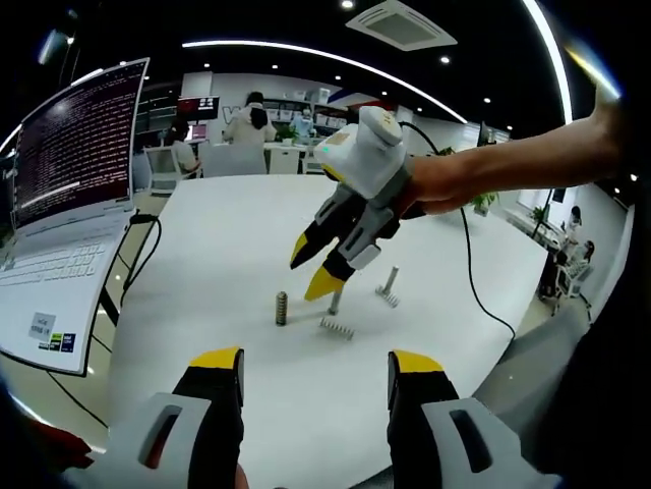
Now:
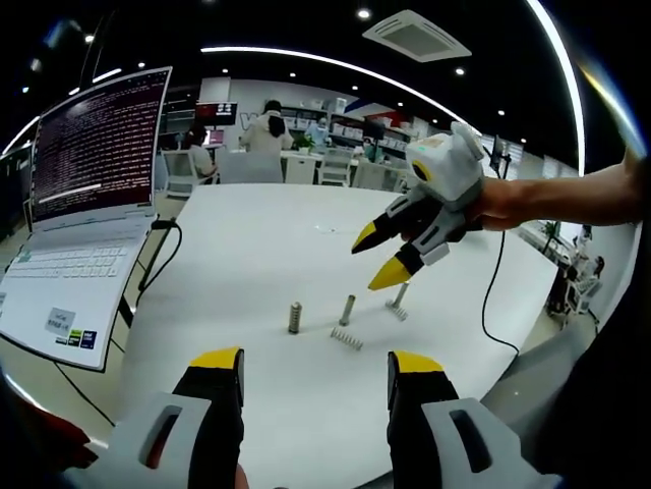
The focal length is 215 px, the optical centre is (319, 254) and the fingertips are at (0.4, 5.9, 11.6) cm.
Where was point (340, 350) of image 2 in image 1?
[330, 341]
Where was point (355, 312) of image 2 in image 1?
[344, 299]
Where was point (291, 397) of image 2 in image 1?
[283, 393]
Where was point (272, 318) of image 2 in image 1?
[258, 310]
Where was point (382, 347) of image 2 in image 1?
[375, 336]
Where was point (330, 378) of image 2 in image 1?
[321, 371]
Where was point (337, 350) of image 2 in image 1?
[328, 340]
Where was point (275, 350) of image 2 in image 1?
[265, 344]
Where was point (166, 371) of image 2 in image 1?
[155, 370]
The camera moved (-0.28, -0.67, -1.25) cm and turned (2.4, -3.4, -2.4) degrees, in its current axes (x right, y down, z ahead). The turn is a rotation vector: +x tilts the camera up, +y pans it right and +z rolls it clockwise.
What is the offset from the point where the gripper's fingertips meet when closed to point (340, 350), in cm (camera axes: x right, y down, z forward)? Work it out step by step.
In image 1: (330, 341)
Lens distortion: small
With the camera's turn undone = (330, 341) rotated by (-2.4, 3.4, 2.4) degrees = (339, 353)
Shift in y = 353 − 350 = 3 px, too small to triangulate
Estimated depth ≈ 29.3 cm
Right of the camera ≈ 3.0 cm
Down from the camera ≈ 14.2 cm
From the fingertips = (right, down, depth) − fingertips = (3.0, 14.2, 29.3) − (0.4, 5.9, 11.6) = (2.6, 8.3, 17.7) cm
Between the fingers? no
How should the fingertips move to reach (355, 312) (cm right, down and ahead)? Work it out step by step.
In image 1: (344, 299)
Lens distortion: small
With the camera's turn undone = (344, 299) rotated by (-2.4, 3.4, 2.4) degrees = (355, 310)
Shift in y = 310 − 312 = -2 px, too small to triangulate
Estimated depth ≈ 36.9 cm
Right of the camera ≈ 6.3 cm
Down from the camera ≈ 10.2 cm
From the fingertips = (right, down, depth) − fingertips = (6.3, 10.2, 36.9) − (0.4, 5.9, 11.6) = (5.9, 4.3, 25.3) cm
Between the fingers? no
